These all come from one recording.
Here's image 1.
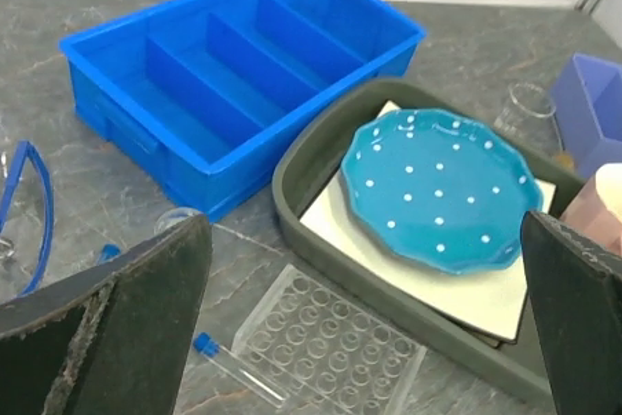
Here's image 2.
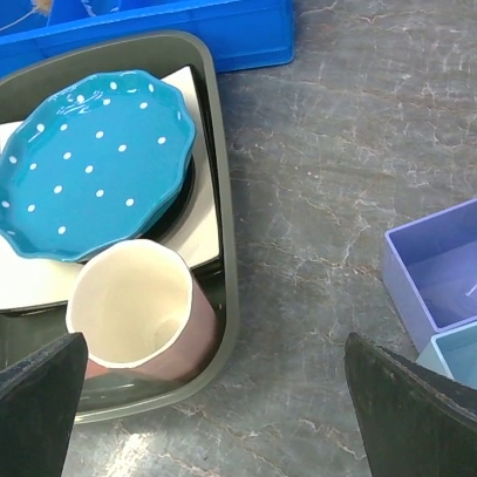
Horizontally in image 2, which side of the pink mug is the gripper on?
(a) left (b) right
(b) right
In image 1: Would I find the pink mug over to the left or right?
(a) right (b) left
(a) right
